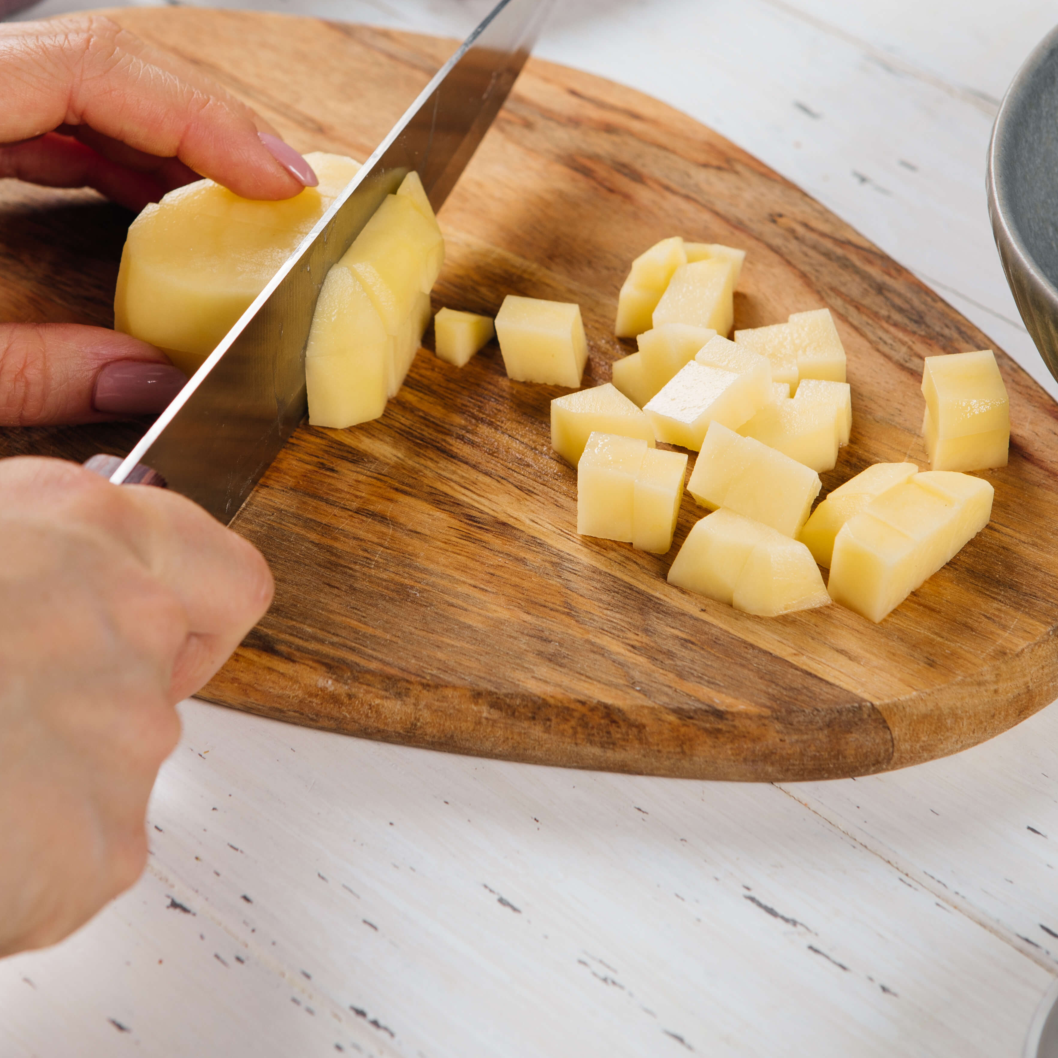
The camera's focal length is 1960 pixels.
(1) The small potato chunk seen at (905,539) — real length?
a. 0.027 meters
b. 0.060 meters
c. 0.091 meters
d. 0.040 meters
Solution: d
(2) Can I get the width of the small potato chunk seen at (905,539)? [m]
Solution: 0.020 meters
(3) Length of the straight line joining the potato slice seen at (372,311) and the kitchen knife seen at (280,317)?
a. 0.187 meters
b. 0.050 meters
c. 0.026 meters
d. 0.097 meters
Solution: c
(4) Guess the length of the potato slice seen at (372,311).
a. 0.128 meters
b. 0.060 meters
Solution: b
